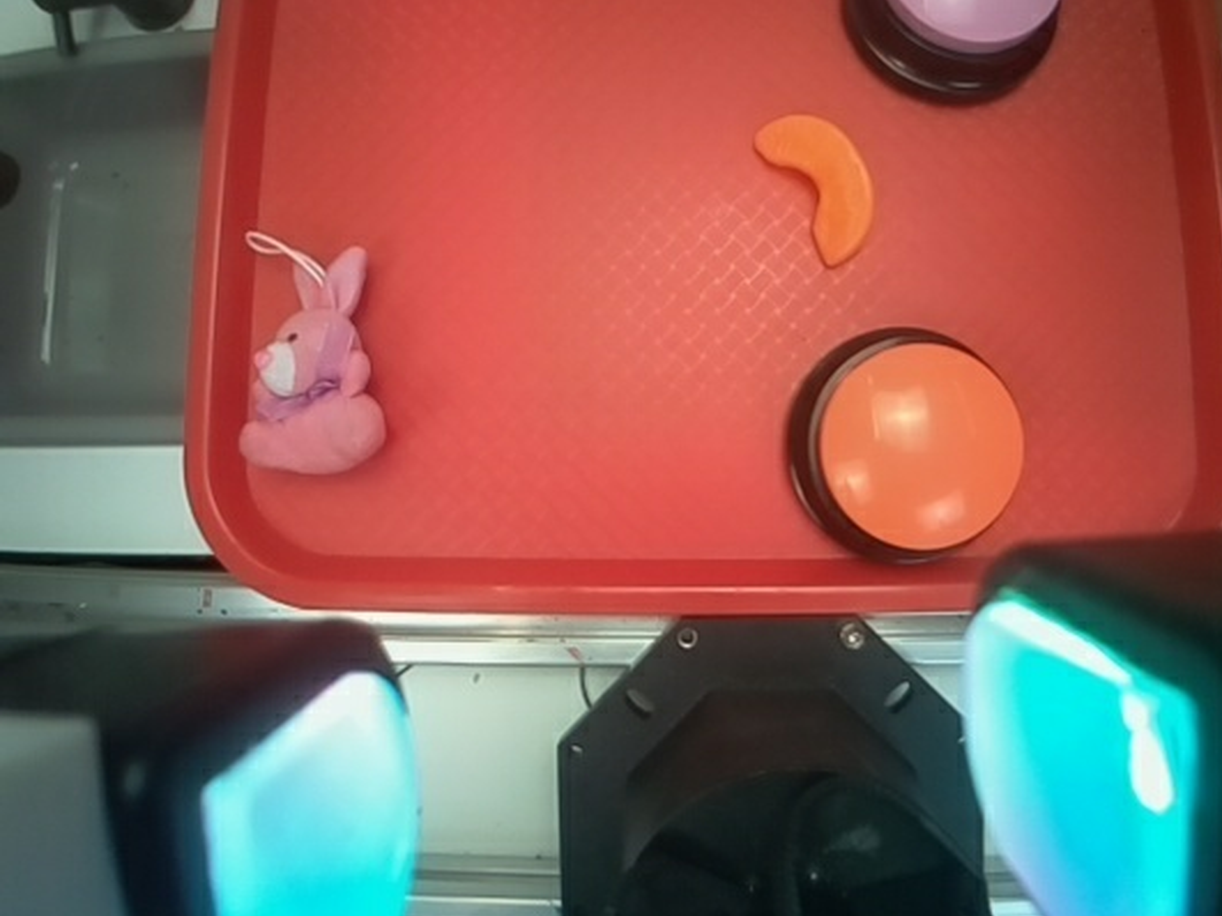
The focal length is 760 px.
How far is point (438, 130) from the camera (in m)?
0.30
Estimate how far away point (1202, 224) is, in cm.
28.8
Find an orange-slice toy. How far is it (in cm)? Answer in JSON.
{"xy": [822, 182], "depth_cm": 28.4}
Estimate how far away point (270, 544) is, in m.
0.28
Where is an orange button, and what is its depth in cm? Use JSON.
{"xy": [919, 440], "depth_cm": 25.5}
